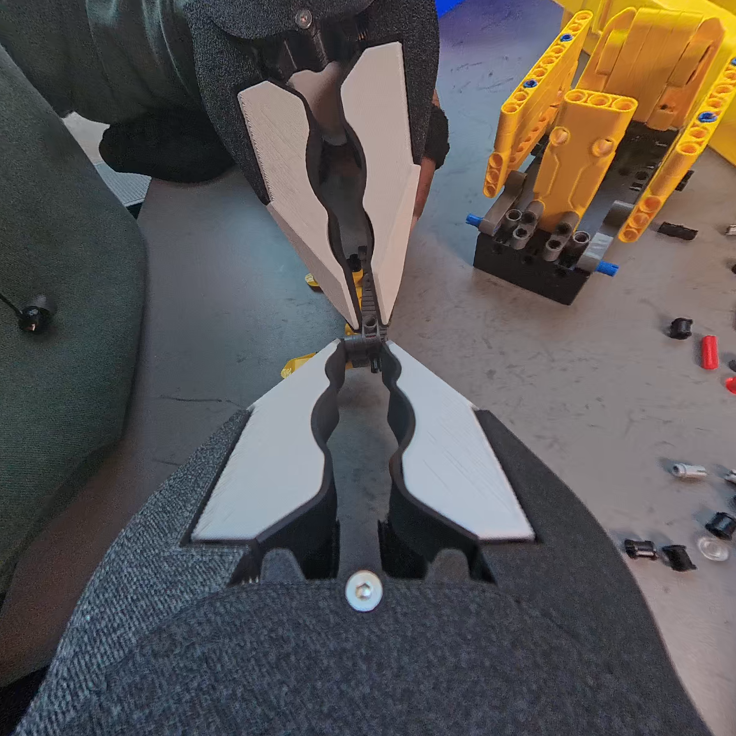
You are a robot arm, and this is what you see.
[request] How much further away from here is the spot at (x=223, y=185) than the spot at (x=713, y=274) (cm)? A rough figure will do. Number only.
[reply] 10
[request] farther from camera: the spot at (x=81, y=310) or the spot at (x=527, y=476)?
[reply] spot at (x=81, y=310)
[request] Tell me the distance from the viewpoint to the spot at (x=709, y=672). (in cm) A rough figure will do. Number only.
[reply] 11
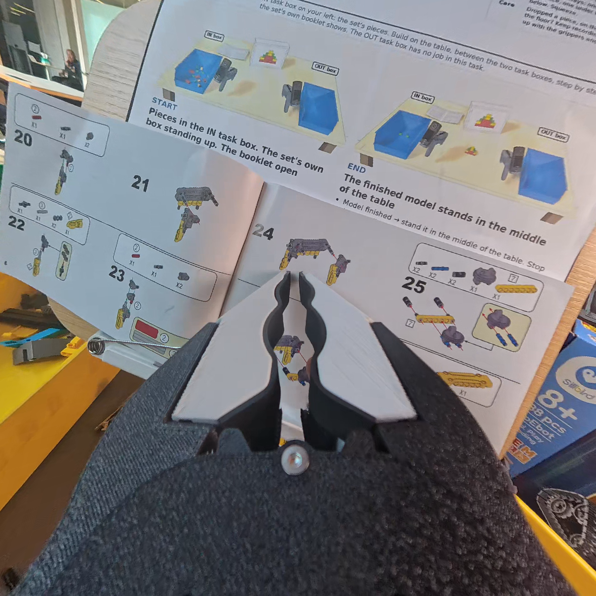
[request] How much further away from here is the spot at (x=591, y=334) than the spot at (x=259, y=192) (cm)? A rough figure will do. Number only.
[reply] 10
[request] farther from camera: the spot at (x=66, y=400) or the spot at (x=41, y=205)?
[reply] spot at (x=66, y=400)
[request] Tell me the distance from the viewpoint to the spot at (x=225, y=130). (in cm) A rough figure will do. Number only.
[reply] 16
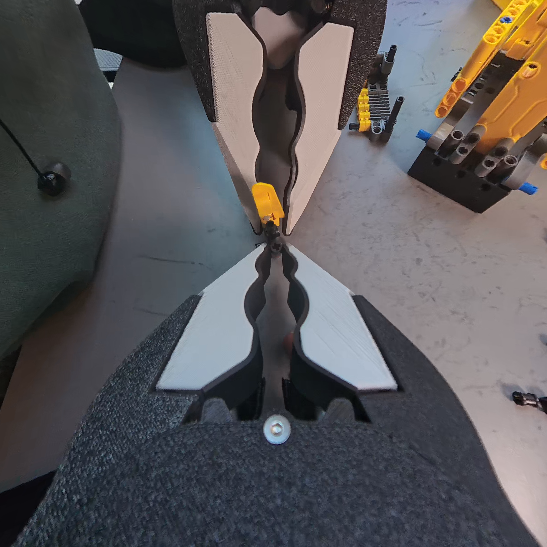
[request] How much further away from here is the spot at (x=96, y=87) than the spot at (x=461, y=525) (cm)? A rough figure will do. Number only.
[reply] 16
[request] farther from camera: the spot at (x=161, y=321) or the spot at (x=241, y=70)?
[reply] spot at (x=161, y=321)
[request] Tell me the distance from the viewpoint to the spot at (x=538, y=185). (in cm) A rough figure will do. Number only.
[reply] 17
